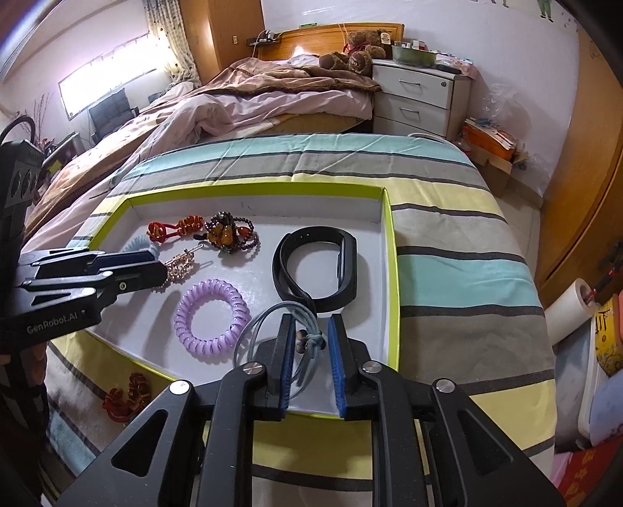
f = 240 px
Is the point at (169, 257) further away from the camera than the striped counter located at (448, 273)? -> Yep.
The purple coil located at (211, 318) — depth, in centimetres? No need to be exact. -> The depth of the purple coil located at (211, 318) is 15cm.
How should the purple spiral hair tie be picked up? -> Pinch one side of the ring gently and lift it straight up, so the coil doesn't stretch or snag on anything nearby.
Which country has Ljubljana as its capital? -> Slovenia
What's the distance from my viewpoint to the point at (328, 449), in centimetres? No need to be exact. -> Seen from the camera, the point at (328, 449) lies at a depth of 9cm.
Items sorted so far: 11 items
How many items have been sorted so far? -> 11 items
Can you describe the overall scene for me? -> A black gripper reaches over a shallow tray of bands, hair ties and small accessories, set on a striped cloth. Behind it is a bedroom with a rumpled bed, a bright window and a pale chest of drawers.
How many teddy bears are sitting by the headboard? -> There is one teddy bear by the headboard.
